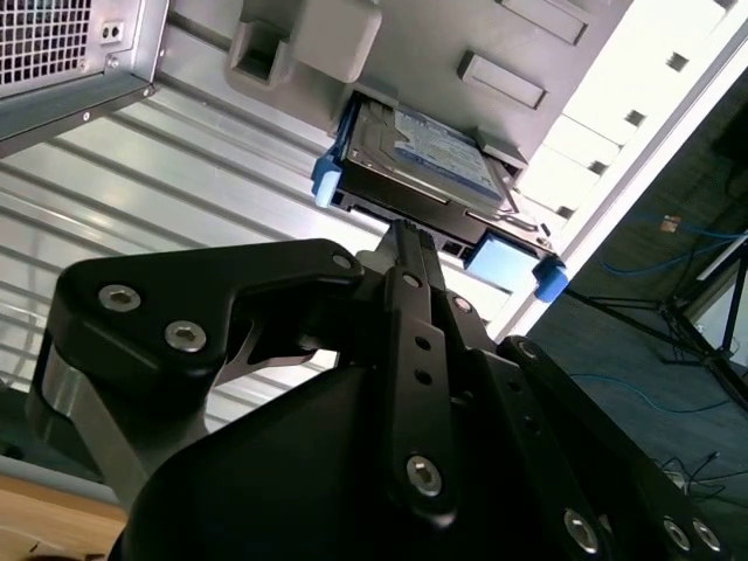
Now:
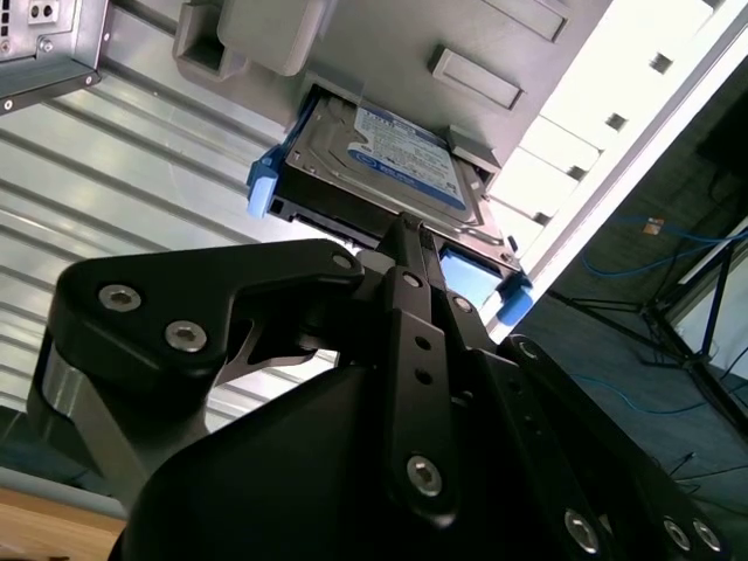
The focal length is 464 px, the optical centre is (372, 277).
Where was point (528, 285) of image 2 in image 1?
[563, 266]
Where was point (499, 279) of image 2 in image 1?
[536, 260]
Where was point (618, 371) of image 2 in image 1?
[638, 369]
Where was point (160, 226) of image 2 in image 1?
[205, 226]
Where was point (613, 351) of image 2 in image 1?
[631, 349]
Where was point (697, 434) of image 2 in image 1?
[720, 433]
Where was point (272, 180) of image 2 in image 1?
[337, 174]
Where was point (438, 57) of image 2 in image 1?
[468, 63]
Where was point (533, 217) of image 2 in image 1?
[556, 211]
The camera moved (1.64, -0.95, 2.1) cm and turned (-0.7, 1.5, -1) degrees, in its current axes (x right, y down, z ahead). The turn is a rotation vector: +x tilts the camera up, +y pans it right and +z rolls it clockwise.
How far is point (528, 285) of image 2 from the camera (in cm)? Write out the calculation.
Same point in image 1: (563, 266)
Lens distortion: small
Corrected for the turn = (563, 266) rotated by (0.7, -1.5, 1) degrees = (549, 264)
Disparity in x = 549 - 528 = 21 px
Pixels from centre = 549 - 372 = 177 px
Depth = (focal length * move right - pixels from centre * move ahead) / disparity = (464 * 1.64 - 177 * 2.1) / 21 = (760.96 - 371.7) / 21 = 389.26 / 21 = 18.5 cm
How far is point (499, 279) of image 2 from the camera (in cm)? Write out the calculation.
Same point in image 1: (536, 260)
Lens distortion: small
Corrected for the turn = (536, 260) rotated by (0.7, -1.5, 1) degrees = (523, 257)
Disparity in x = 523 - 499 = 24 px
Pixels from centre = 523 - 372 = 151 px
Depth = (focal length * move right - pixels from centre * move ahead) / disparity = (464 * 1.64 - 151 * 2.1) / 24 = (760.96 - 317.1) / 24 = 443.86 / 24 = 18.5 cm
